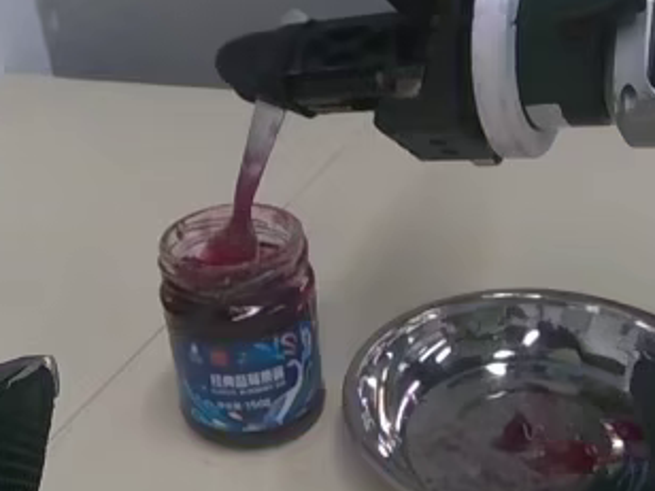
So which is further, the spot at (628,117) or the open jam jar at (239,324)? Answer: My answer is the open jam jar at (239,324).
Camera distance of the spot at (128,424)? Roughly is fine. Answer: Depth: 334 millimetres.
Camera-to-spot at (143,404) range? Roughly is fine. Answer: Estimated at 345 millimetres.
